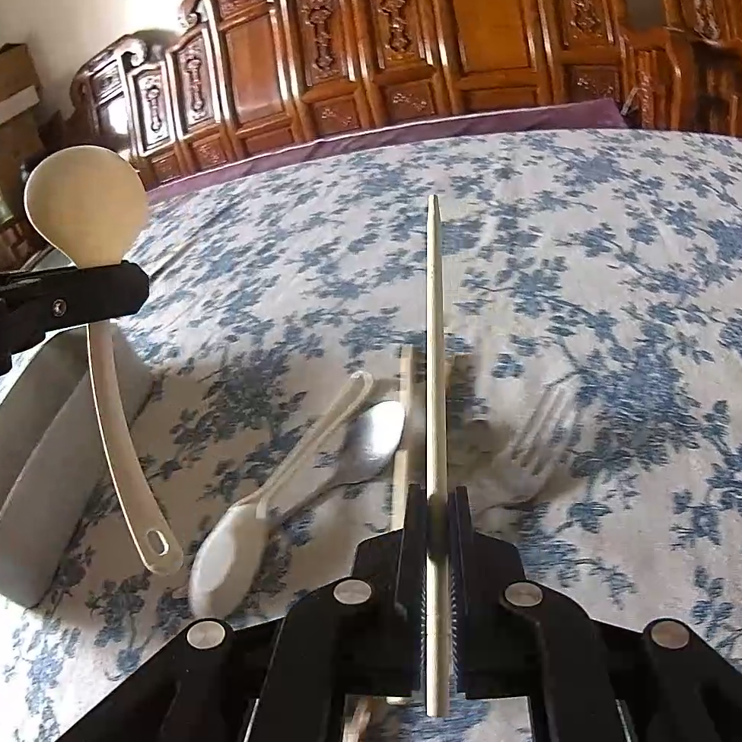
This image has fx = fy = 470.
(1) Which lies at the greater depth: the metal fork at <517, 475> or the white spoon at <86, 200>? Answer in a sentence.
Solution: Out of the metal fork at <517, 475> and the white spoon at <86, 200>, the one further from the camera is the metal fork.
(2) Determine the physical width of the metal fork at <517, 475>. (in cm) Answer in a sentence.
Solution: The width of the metal fork at <517, 475> is 2.4 cm.
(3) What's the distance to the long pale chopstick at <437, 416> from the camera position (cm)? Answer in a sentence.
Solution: The camera is separated from the long pale chopstick at <437, 416> by 15.2 cm.
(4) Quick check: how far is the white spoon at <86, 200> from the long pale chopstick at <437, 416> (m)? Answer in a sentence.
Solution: The vector from the white spoon at <86, 200> to the long pale chopstick at <437, 416> has a length of 0.150 m.
